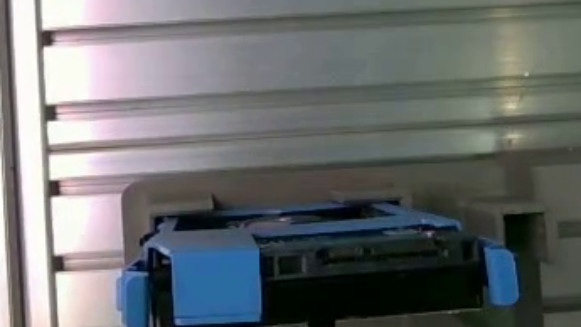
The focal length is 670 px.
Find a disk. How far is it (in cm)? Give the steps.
Pixel: (312, 272)
Edge pixels: (120, 276), (514, 255)
Span in pixels = √((514 - 120)² + (276 - 255)²) = 395 px
Physical span ≈ 11.4 cm
Distance = focal length × physical span / span in pixels = 670 × 11.4 / 395 = 19.3 cm
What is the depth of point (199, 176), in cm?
35.4
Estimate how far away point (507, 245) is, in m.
0.342
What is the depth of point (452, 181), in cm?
35.3
